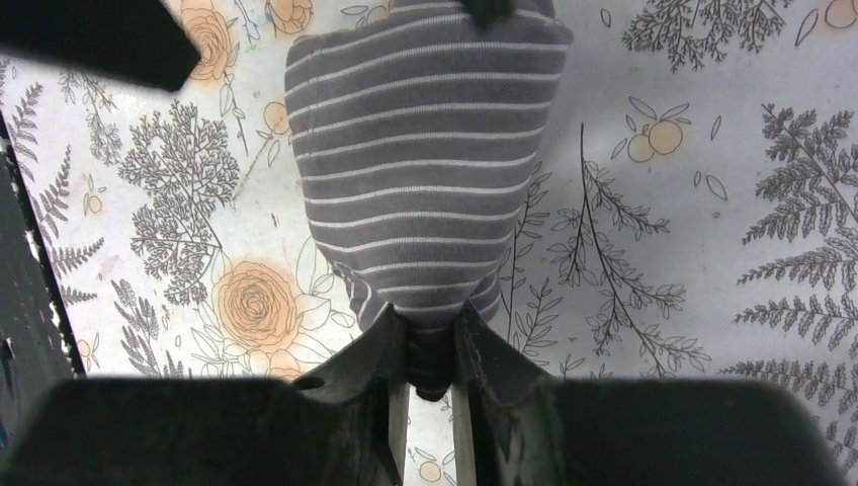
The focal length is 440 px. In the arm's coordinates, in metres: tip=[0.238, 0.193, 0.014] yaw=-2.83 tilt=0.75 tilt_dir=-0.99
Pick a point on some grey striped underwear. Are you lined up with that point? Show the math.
Grey striped underwear: pixel (425, 182)
Where the gripper would land if lowered vertically: (439, 292)
Gap right in the image: about 0.007 m (measured in the arm's xy plane; from this camera angle, the point appears left of the landing spot)
Gap up in the image: about 0.041 m
Image right, in the arm's axes = (cos(yaw), sin(yaw)) = (cos(-2.83), sin(-2.83)) = (-0.952, -0.307)
Image up, in the arm's axes = (-sin(yaw), cos(yaw)) = (0.307, -0.952)
Move = gap right * image right + gap up * image up = 0.007 * (-0.952, -0.307) + 0.041 * (0.307, -0.952) = (0.006, -0.041) m
Target = tip + move = (0.238, 0.193) + (0.006, -0.041) = (0.244, 0.152) m
Length of the move = sqrt(0.006^2 + (-0.041)^2) = 0.041 m
Lined up (within 0.02 m)? 0.041 >= 0.02, so no
